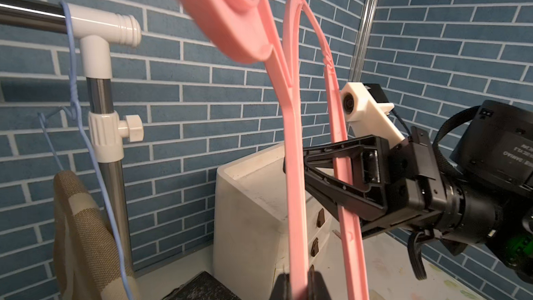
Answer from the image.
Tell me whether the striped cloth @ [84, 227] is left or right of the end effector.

Left for the striped cloth @ [84, 227].

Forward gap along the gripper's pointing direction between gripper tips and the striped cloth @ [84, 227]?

Roughly 14.2 centimeters ahead of the tips.

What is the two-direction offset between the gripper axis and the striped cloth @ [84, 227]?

Move 25.6 centimeters left and 11.7 centimeters down.

